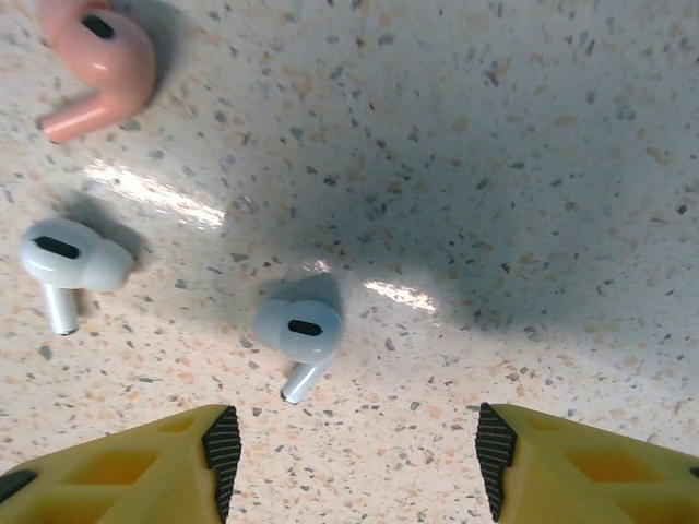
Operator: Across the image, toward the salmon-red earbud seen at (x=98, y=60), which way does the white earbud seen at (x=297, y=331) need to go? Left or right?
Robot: left
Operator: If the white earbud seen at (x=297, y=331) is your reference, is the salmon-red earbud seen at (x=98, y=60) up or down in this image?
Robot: up
